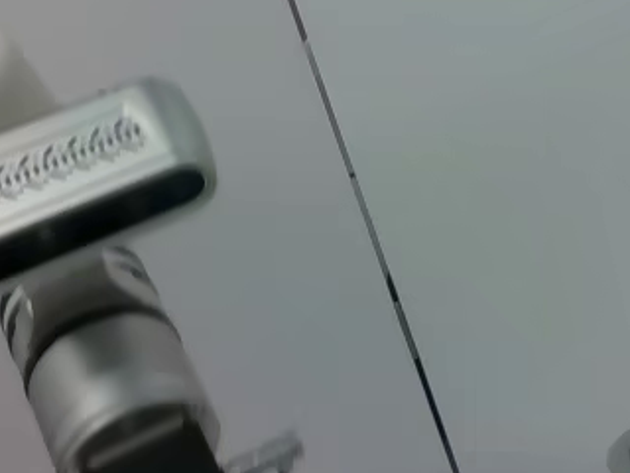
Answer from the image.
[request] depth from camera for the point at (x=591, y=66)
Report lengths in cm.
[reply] 81.9 cm.
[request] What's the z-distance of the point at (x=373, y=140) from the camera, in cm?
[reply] 82.0 cm.
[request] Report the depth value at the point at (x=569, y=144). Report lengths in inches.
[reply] 32.6 in.
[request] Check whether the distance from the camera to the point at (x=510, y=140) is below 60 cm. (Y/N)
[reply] N.
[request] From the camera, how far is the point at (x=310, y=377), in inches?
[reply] 33.0 in.
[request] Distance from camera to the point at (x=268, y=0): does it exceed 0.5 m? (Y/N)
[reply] Y.
